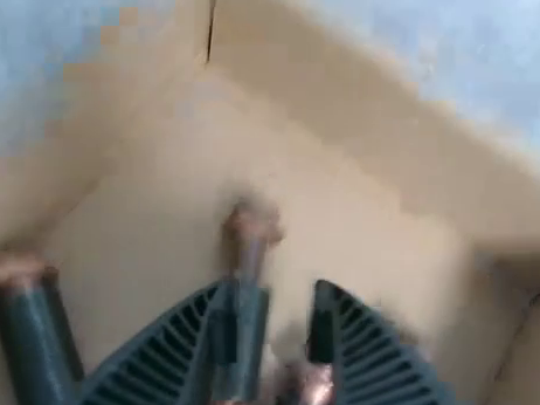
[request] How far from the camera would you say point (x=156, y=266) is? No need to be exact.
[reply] 7 inches
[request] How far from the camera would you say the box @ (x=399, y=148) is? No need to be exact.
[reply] 7 inches
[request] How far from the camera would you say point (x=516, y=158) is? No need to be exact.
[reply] 6 inches
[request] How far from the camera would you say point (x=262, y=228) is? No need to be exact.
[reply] 7 inches
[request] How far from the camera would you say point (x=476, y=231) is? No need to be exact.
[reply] 7 inches
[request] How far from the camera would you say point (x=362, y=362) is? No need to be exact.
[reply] 4 inches
